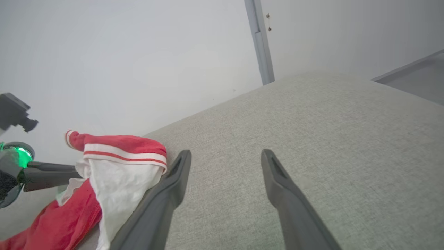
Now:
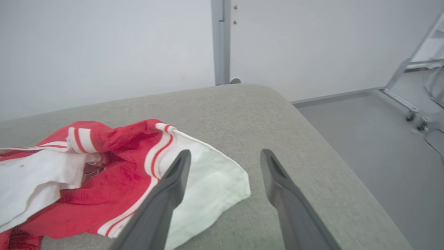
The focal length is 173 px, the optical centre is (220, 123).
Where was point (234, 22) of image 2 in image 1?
[269, 29]
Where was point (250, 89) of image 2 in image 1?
[306, 75]
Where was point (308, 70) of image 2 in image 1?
[356, 54]
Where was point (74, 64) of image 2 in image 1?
[147, 99]
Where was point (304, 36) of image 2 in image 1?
[340, 22]
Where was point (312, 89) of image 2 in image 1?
[366, 73]
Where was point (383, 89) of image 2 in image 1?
out of view
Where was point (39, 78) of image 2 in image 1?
[122, 116]
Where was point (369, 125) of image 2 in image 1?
out of view
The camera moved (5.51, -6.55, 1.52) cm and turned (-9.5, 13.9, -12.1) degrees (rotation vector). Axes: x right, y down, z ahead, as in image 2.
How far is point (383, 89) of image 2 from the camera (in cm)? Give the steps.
In image 1: out of view, so can't triangulate
Estimated depth ≈ 94.7 cm
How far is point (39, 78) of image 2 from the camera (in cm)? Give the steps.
In image 1: (122, 116)
Lens distortion: too large to triangulate
Estimated depth ≈ 42.7 cm
